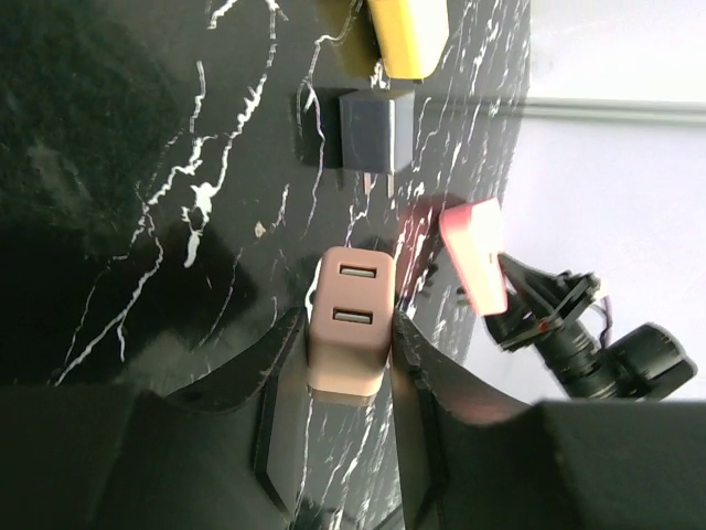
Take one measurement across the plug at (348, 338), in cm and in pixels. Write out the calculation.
Real span ≈ 5.5 cm
Endpoints: (341, 402), (360, 250)
Span in pixels = √((360 − 341)² + (402 − 250)²) = 153 px
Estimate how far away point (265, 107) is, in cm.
14.9
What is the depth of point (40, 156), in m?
0.089
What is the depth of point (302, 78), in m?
0.166
